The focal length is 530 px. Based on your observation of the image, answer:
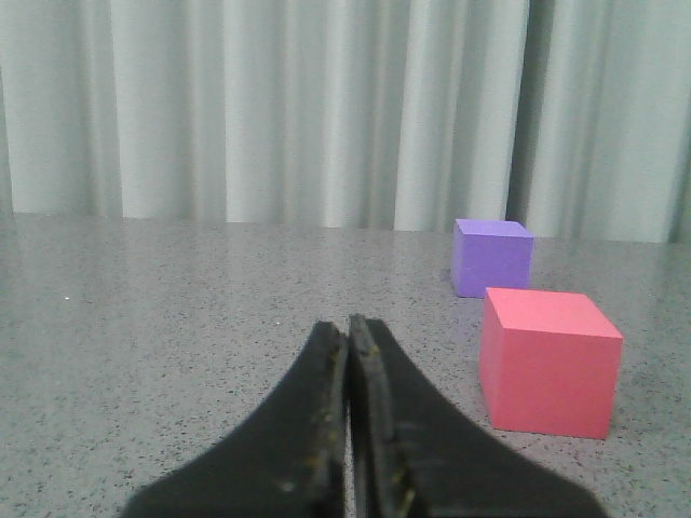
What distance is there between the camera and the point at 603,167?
70.6 centimetres

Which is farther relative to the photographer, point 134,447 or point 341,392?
point 134,447

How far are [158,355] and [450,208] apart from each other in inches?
18.67

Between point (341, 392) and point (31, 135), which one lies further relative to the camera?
point (31, 135)

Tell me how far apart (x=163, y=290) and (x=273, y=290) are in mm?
98

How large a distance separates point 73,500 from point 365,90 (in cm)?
56.6

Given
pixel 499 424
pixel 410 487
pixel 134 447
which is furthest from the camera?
pixel 499 424

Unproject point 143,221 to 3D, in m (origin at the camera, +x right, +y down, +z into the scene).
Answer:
(-0.273, -0.018, 0.714)

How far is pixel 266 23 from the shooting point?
0.672 metres

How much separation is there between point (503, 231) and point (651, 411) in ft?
0.655

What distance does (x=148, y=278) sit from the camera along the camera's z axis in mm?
505

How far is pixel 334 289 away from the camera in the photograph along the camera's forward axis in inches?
19.33

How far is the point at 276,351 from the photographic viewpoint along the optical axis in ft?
1.219

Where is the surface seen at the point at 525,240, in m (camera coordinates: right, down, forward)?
(0.157, 0.004, 0.465)

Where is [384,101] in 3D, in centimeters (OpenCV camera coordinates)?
(5.1, -17.5, 69.8)

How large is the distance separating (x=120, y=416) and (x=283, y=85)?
50.7 centimetres

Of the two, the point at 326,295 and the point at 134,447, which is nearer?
the point at 134,447

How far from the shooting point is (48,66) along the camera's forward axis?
69.2 centimetres

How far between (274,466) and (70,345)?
0.363 meters

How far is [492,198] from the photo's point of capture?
0.701m

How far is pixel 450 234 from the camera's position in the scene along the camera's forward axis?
704 millimetres

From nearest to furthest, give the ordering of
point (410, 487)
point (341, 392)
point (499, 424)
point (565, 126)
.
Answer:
1. point (410, 487)
2. point (341, 392)
3. point (499, 424)
4. point (565, 126)

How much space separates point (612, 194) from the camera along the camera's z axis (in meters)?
0.708
